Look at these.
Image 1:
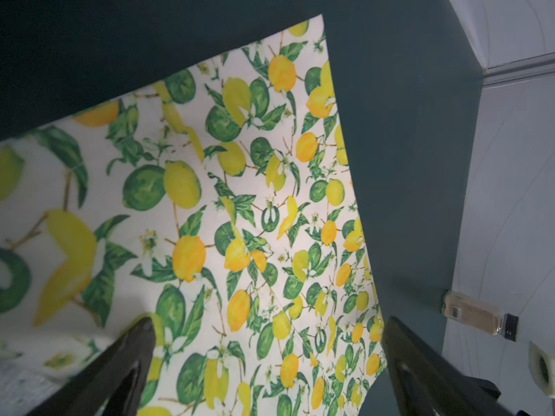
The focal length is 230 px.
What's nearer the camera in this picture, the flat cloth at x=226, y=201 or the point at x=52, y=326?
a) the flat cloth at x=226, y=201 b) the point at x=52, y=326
b)
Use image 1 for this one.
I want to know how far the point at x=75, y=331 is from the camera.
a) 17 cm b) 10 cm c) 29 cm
b)
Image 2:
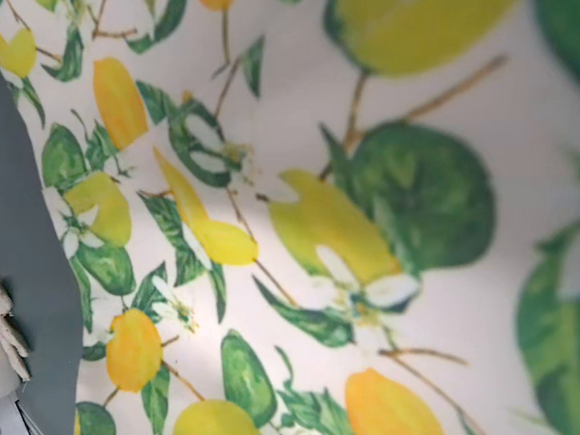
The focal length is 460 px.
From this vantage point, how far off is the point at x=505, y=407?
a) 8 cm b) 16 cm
a)
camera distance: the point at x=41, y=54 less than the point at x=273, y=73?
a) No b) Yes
a)
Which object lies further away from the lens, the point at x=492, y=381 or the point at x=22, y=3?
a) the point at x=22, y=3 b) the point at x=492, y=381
a)
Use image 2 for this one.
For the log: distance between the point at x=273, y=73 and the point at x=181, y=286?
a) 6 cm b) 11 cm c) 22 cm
a)
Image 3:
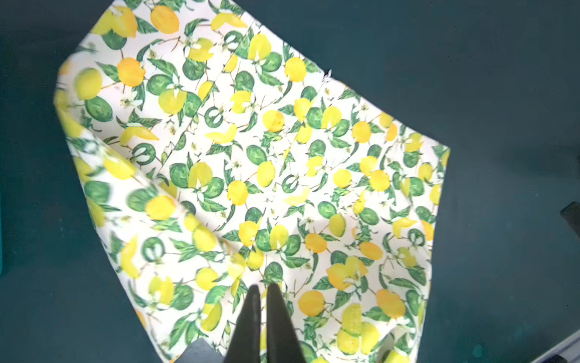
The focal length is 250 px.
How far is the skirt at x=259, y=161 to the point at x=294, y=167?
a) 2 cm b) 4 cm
b)
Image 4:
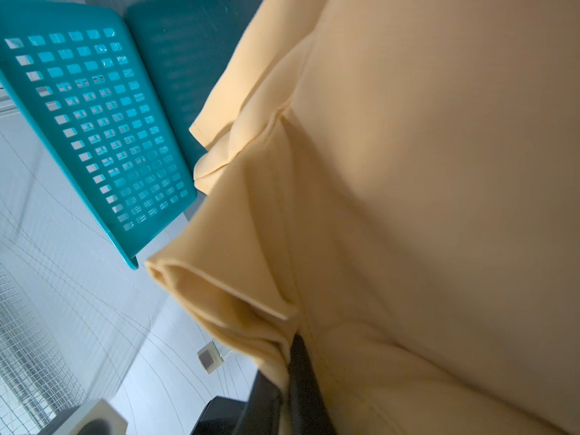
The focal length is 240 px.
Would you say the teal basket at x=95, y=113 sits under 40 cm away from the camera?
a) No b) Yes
b)
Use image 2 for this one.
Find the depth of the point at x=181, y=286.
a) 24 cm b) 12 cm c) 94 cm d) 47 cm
b)
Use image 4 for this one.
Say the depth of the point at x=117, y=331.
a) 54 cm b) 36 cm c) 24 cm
a)
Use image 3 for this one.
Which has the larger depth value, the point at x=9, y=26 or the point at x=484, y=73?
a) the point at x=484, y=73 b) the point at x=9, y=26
a)
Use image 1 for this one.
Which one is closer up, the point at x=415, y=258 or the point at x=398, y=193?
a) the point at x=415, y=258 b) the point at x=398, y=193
b)
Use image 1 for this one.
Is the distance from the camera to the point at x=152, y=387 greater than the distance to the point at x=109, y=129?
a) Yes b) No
a)
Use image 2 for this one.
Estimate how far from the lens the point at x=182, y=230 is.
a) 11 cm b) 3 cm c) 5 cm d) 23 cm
a)
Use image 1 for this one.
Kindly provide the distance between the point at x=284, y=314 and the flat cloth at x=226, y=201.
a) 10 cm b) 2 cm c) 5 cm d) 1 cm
a)
